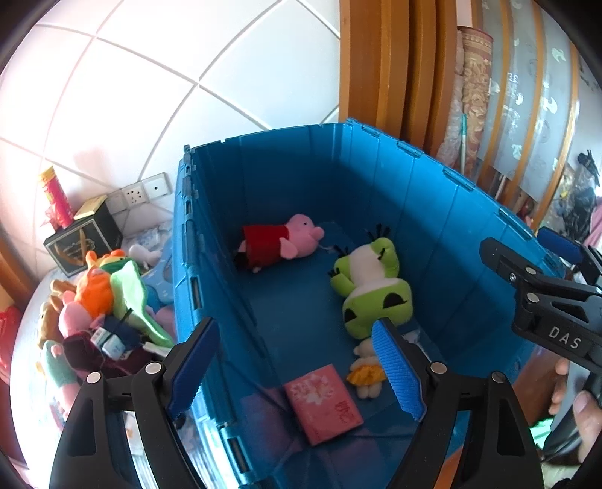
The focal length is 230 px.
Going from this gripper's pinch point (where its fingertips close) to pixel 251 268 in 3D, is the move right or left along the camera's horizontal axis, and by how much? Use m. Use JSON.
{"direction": "left", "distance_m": 0.106}

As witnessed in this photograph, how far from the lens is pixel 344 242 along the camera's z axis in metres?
0.609

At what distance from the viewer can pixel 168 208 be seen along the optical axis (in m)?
0.718

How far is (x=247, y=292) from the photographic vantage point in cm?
50.9

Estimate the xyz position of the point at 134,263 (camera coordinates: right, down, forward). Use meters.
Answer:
(-0.307, 0.021, 0.358)

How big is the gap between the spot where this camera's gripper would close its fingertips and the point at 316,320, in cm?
34.9

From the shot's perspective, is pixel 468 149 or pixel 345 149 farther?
pixel 468 149

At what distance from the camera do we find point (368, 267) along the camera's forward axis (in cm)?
44.2

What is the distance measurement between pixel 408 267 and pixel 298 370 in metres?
0.297

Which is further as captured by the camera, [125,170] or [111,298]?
[125,170]

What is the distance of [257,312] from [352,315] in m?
0.202

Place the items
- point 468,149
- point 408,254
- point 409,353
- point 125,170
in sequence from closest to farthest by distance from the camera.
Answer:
1. point 409,353
2. point 408,254
3. point 125,170
4. point 468,149

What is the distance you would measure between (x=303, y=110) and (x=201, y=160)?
1.363 ft

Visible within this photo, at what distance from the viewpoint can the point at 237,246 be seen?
59.0 cm

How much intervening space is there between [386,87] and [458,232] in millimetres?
531

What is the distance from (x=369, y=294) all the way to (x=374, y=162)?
0.277 m

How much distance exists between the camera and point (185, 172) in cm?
30.8

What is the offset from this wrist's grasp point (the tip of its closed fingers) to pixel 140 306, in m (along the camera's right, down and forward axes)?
(-0.251, 0.052, 0.173)

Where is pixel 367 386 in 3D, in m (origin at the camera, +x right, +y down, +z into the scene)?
(0.118, 0.228, 0.333)

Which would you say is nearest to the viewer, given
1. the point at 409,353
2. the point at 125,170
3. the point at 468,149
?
the point at 409,353

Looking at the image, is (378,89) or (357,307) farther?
(378,89)

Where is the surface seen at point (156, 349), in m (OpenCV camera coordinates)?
(-0.248, 0.170, 0.327)

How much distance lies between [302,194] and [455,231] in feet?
1.273

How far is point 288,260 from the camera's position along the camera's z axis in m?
0.567

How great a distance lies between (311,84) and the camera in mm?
601

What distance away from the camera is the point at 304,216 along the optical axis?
1.946 feet

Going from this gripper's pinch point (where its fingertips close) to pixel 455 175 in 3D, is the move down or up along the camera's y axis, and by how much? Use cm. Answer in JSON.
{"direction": "up", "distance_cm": 15.7}
